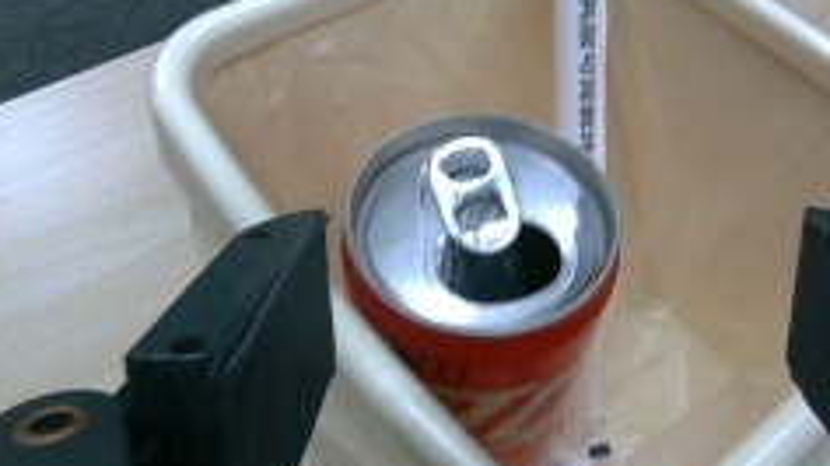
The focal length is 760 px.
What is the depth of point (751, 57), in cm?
22.2
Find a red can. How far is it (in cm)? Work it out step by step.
Location: (485, 222)
Edges: (382, 149), (583, 350)
Span in pixels = sqrt((583 - 382)^2 + (350 - 149)^2) = 284 px
Physical span ≈ 5.7 cm
Depth = focal length * physical span / span in pixels = 760 * 5.7 / 284 = 15.3 cm
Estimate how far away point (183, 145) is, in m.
0.16
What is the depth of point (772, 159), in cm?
23.4
